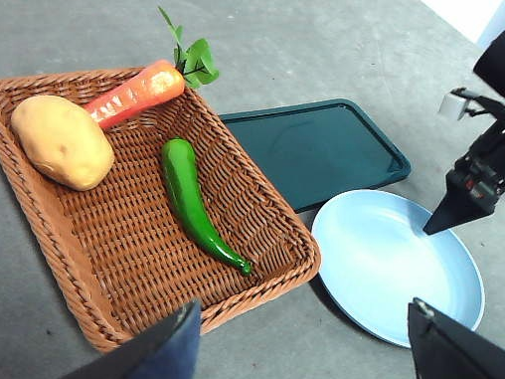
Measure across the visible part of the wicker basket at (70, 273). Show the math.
True span: about 19.6 cm
Edges: (35, 237), (236, 141)
Span in pixels = sqrt((236 - 35)^2 + (237 - 141)^2) = 223 px
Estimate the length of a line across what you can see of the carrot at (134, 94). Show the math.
True span: about 3.0 cm
Edges: (127, 81), (143, 110)
Span in pixels = sqrt((143 - 127)^2 + (110 - 81)^2) = 33 px
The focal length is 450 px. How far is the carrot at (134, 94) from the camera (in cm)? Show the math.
Distance = focal length * true span / span in pixels = 450 * 3.0 / 33 = 40.9 cm
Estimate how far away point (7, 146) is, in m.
0.353
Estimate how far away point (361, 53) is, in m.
0.793
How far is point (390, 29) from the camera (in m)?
0.903
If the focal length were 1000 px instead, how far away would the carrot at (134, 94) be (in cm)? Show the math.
Distance = focal length * true span / span in pixels = 1000 * 3.0 / 33 = 90.9 cm
